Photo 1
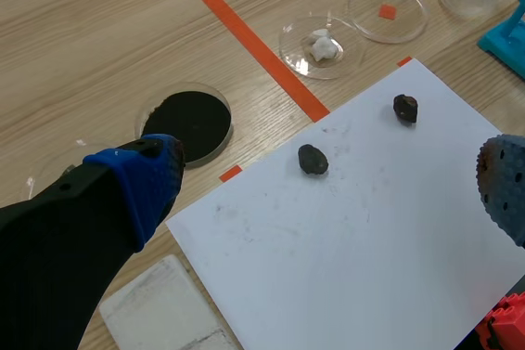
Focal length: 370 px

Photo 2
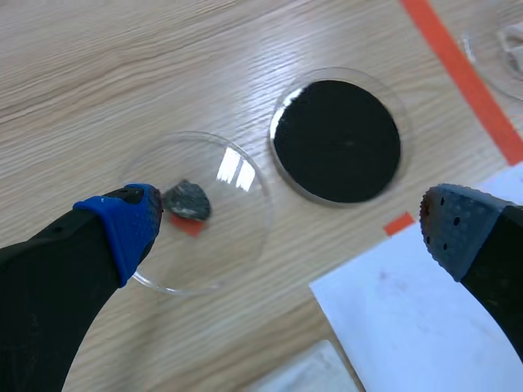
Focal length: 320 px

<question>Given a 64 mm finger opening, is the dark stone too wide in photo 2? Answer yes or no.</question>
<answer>no</answer>
